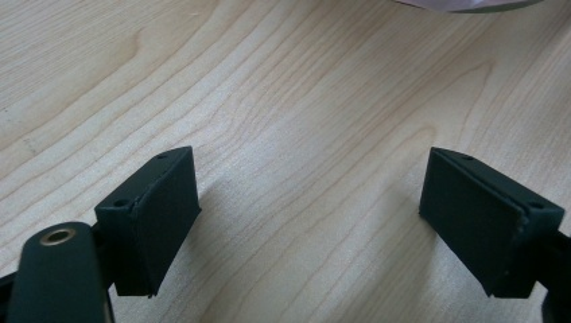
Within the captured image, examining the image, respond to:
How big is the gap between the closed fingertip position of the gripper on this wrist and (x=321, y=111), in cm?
2.8

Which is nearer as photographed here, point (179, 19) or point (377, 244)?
point (377, 244)

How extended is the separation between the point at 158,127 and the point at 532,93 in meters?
0.16

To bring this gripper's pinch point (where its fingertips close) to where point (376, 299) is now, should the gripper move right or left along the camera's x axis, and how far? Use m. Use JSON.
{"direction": "right", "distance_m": 0.018}

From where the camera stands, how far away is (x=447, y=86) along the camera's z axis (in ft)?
0.41

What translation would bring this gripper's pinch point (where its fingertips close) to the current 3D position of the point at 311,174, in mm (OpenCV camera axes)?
(-1, -2, -5)

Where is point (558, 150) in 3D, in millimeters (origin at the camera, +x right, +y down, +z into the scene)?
(106, -4, 112)

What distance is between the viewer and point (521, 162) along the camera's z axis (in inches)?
4.31

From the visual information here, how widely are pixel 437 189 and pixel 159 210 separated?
7.4cm

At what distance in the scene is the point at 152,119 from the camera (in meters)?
0.12

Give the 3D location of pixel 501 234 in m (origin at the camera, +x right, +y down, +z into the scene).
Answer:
(0.047, 0.016, 0.062)

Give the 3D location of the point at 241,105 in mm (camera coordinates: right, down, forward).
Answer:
(-18, -23, 121)

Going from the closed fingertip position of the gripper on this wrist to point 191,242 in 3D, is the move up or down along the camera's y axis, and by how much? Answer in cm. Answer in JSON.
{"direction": "down", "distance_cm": 2.1}

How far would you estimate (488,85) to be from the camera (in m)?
0.13

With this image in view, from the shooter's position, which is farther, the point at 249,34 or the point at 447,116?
the point at 249,34

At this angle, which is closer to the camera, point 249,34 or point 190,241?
point 190,241

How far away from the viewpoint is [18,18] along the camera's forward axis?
144 millimetres

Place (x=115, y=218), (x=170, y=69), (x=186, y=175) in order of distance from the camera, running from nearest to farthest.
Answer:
(x=115, y=218) → (x=186, y=175) → (x=170, y=69)

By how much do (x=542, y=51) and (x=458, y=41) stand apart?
3.7cm

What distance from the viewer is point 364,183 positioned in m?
0.11

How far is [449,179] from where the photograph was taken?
7.8cm

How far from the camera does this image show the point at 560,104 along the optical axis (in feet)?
0.40

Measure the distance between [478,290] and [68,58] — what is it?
7.36 inches

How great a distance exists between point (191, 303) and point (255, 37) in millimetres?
115

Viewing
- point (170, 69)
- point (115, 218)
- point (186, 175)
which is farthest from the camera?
point (170, 69)

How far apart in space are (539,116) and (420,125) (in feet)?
0.16

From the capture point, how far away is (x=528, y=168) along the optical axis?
0.11 meters
